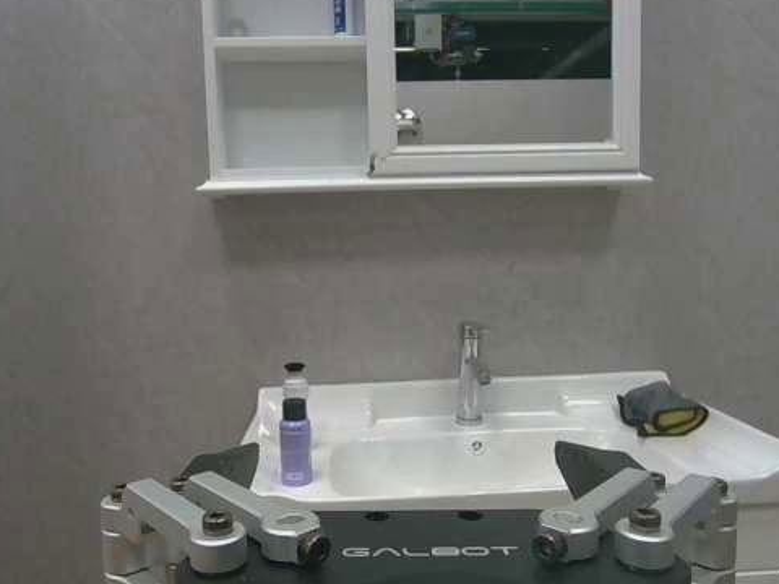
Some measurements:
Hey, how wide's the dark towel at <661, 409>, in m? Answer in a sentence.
The span of the dark towel at <661, 409> from edge to edge is 0.148 m.
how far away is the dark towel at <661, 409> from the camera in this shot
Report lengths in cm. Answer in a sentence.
Measured from the camera, the dark towel at <661, 409> is 108.5 cm away.
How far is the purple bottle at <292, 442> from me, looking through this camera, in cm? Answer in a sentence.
The distance between the lens and the purple bottle at <292, 442> is 89.0 cm.
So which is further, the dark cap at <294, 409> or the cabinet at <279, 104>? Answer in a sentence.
Of the dark cap at <294, 409> and the cabinet at <279, 104>, the more distant from the viewpoint is the cabinet.
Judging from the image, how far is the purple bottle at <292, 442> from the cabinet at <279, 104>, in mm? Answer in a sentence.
A string stretched from the purple bottle at <292, 442> to the cabinet at <279, 104> would measure 636 mm.
